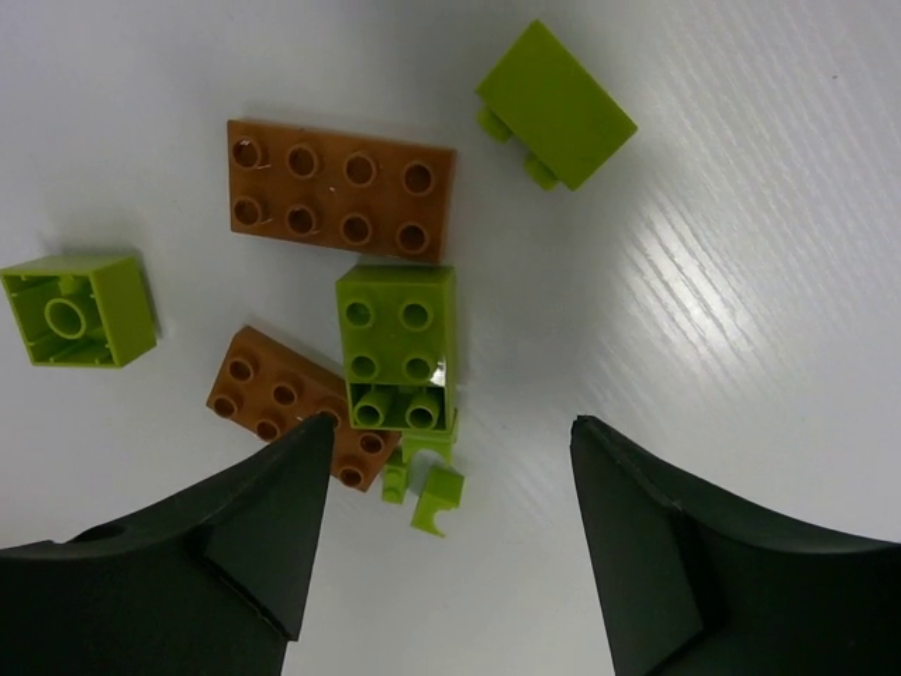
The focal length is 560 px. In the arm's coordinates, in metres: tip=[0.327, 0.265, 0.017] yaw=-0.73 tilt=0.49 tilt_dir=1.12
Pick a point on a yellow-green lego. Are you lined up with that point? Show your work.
Yellow-green lego: at (82, 313)
Going straight down, the gripper lands at: (464, 378)
Error right in the picture ≈ -0.114 m
Error up in the picture ≈ 0.023 m
Picture right, in the arm's axes = (cos(yaw), sin(yaw)) = (cos(-0.73), sin(-0.73)) = (0.745, -0.667)
Picture up, in the arm's axes = (-sin(yaw), cos(yaw)) = (0.667, 0.745)
Move = error right × picture right + error up × picture up = -0.114 × (0.745, -0.667) + 0.023 × (0.667, 0.745) = (-0.070, 0.093) m
Target = tip + move = (0.327, 0.265) + (-0.070, 0.093) = (0.257, 0.358) m
Distance to move = √((-0.070)² + 0.093²) = 0.116 m
Lined up (within 0.02 m)? 0.116 ≥ 0.02, so no
